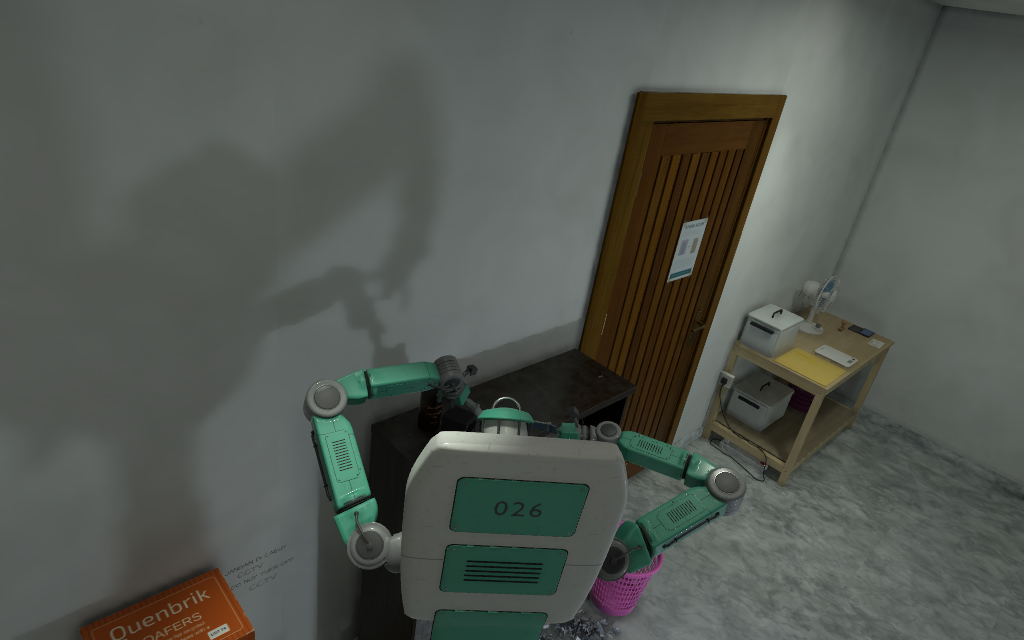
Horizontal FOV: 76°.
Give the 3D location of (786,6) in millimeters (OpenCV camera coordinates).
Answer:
(1167, -1333, 2782)

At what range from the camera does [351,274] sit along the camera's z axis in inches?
71.54

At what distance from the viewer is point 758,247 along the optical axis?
12.109 ft

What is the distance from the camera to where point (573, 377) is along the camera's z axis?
2.552m

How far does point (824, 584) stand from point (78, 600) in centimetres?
325.7

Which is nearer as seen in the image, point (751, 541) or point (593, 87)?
point (593, 87)

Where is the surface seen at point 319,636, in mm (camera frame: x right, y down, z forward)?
(-717, 1179, 2438)

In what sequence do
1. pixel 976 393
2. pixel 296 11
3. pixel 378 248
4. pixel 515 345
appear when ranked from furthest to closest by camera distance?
pixel 976 393 > pixel 515 345 > pixel 378 248 > pixel 296 11

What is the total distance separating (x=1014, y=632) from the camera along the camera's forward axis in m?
3.268

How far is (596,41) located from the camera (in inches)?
82.06

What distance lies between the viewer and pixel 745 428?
4264mm

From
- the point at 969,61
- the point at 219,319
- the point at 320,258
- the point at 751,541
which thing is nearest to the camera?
the point at 219,319

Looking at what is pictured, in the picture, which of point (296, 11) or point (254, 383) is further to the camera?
point (254, 383)

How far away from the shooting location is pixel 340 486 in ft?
5.062

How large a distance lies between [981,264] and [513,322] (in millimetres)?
3487

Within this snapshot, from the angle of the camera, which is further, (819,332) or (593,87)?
(819,332)

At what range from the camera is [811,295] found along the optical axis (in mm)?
4288

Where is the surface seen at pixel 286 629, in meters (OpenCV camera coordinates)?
(-0.789, 1.083, 2.289)

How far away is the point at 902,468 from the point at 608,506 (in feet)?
13.057

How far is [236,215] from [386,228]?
0.426 meters

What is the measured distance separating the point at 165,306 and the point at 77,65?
1.734 feet

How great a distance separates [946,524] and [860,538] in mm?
680

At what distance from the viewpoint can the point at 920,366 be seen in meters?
4.562
